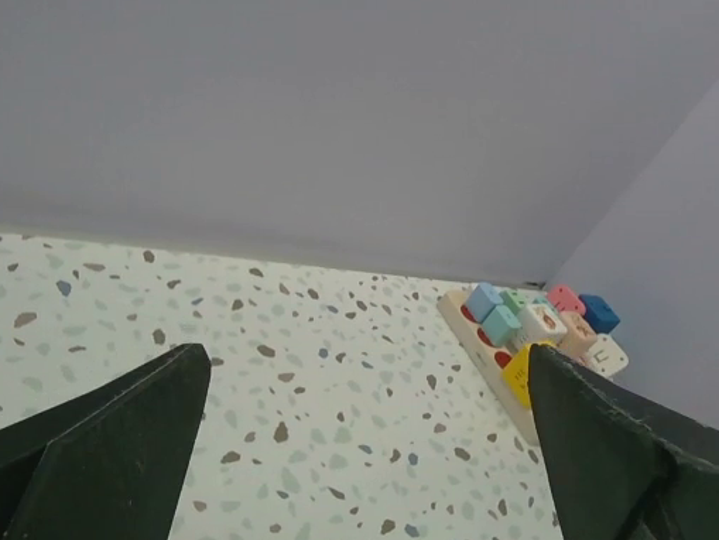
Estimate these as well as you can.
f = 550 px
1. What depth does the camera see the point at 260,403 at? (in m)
Its depth is about 0.559 metres.
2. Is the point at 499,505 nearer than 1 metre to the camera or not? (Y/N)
Y
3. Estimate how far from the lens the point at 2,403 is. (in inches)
Close to 17.8 inches.
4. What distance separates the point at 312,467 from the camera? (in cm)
53.1 centimetres or so.
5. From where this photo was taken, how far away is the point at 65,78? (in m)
Approximately 0.513 metres.
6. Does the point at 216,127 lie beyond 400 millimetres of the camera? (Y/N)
Y
